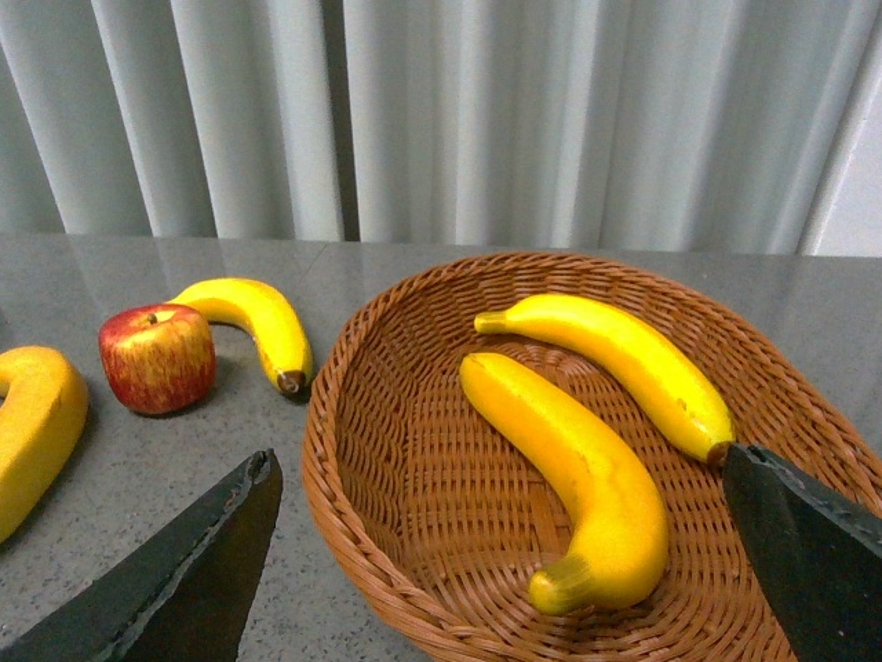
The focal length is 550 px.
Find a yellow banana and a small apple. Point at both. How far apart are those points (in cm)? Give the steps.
Yellow banana: at (669, 386), depth ≈ 31.2 cm
Small apple: at (157, 345), depth ≈ 33.7 cm
Offset across the image ≈ 30.6 cm
Depth offset = 33.7 - 31.2 = 2.5 cm
Straight-line distance = √(offset across the image² + depth offset²) = √(30.6² + 2.5²) = 30.7 cm
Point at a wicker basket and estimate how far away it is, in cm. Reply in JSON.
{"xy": [433, 513], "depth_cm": 26.9}
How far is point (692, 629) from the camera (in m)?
0.216
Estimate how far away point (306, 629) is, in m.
0.235
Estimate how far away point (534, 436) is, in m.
0.280
